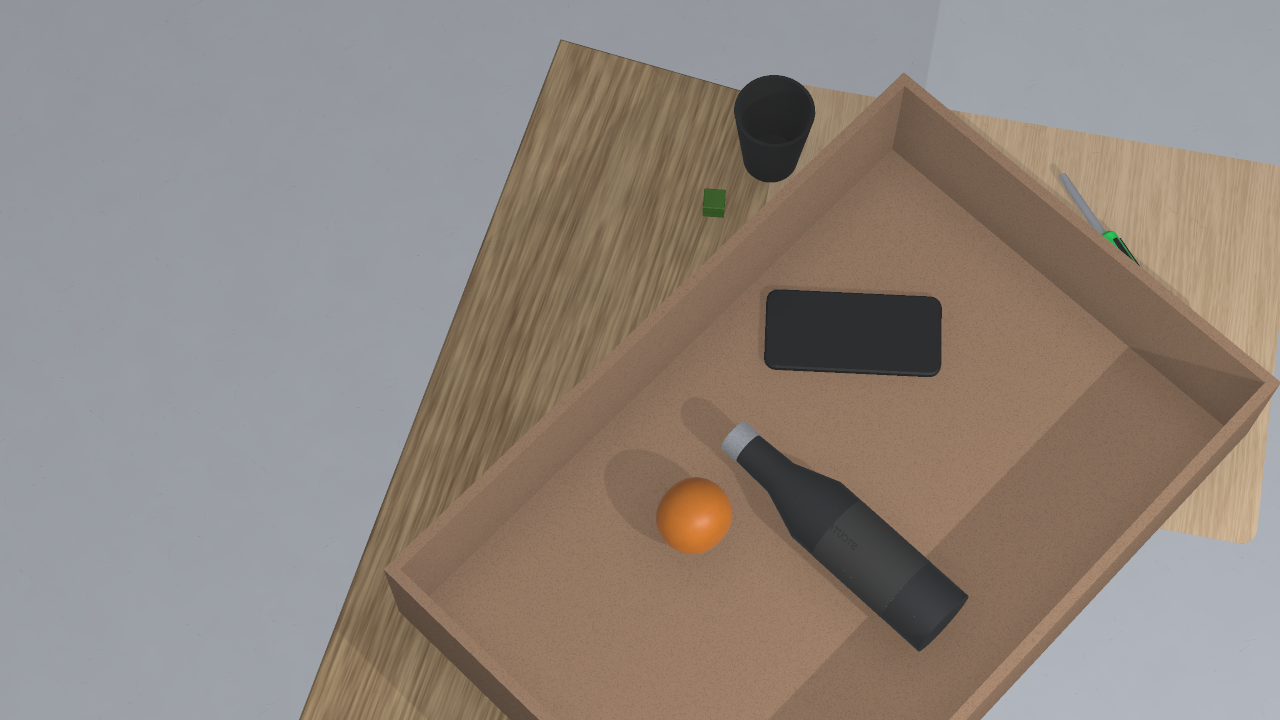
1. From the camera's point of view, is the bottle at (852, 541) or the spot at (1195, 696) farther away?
the spot at (1195, 696)
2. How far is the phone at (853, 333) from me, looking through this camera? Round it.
2.0 m
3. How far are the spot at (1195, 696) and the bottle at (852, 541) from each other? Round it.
0.9 m
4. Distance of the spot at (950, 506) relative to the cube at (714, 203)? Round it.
0.3 m
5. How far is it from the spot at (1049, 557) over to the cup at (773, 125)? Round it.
0.4 m
